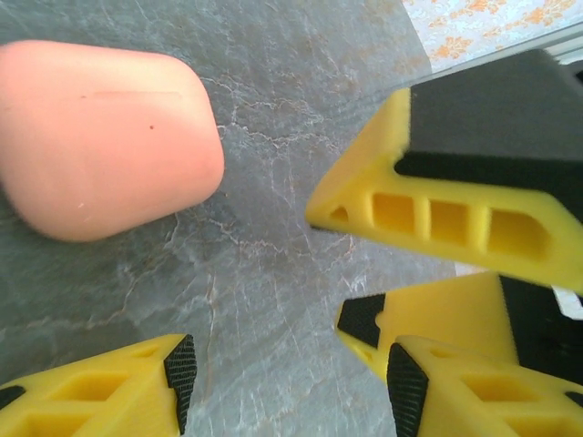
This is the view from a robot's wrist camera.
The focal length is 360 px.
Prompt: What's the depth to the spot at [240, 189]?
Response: ~14.6cm.

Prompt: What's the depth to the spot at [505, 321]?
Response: ~11.8cm.

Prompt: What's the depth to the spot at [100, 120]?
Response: ~7.9cm.

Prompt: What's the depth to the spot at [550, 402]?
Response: ~6.3cm.

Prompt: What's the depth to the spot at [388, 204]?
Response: ~8.3cm.

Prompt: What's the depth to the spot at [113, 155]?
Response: ~8.1cm.

